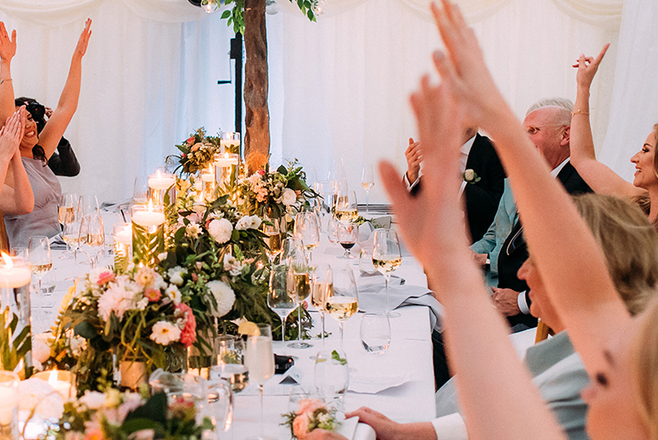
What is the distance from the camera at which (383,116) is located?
9.06m

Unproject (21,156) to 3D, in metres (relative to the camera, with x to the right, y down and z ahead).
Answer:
(-1.70, -0.35, 4.86)

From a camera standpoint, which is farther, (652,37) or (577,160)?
(652,37)

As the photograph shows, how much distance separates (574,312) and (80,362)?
106cm

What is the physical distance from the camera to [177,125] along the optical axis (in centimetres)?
955

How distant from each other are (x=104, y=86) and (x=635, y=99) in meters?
5.03

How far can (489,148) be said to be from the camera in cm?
526

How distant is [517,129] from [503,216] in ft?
11.5

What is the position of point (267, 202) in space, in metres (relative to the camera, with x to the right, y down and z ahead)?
(-0.29, -0.08, 4.24)

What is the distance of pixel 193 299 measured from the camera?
7.44 feet

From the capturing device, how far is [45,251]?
10.3 ft

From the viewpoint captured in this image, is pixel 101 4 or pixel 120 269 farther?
pixel 101 4

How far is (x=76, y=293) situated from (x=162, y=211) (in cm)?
110

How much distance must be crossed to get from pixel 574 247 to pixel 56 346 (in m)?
1.16

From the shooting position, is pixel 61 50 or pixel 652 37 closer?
pixel 652 37

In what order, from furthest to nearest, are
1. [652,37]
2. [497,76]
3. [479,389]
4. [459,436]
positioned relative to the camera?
[497,76], [652,37], [459,436], [479,389]

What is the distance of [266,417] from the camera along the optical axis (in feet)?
7.32

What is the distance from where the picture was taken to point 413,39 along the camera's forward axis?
29.3ft

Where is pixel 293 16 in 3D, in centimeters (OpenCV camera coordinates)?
(-36, -202, 904)

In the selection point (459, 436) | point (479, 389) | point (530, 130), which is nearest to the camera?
point (479, 389)

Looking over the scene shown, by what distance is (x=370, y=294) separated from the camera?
3699mm

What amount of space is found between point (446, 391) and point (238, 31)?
3.95 m

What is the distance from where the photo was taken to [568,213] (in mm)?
1404
